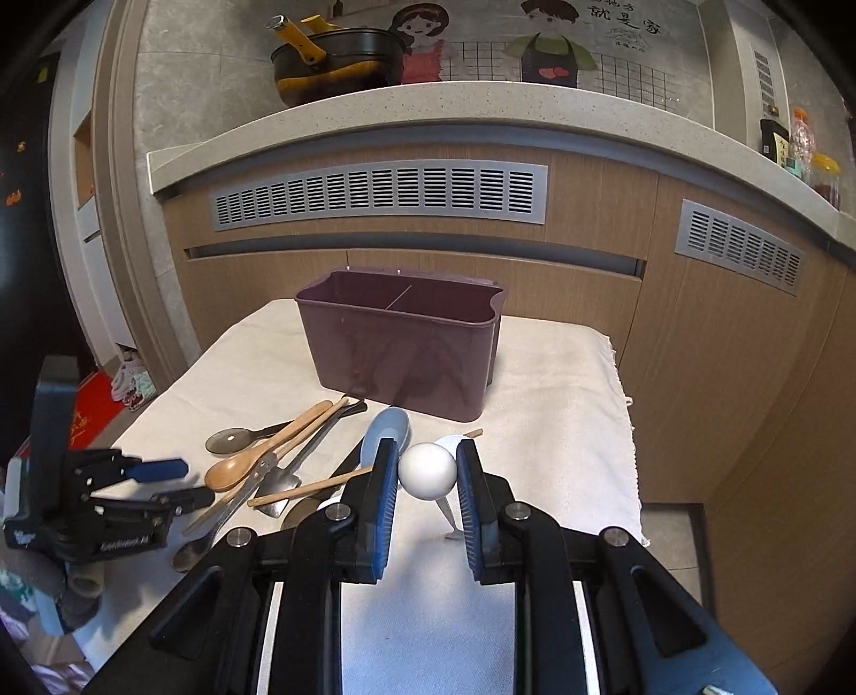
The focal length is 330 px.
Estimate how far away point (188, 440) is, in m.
0.271
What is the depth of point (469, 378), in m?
0.265
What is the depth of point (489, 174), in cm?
35.9
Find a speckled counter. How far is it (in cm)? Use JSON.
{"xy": [428, 102], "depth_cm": 30.4}
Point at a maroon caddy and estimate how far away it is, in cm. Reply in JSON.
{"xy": [402, 364], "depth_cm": 28.0}
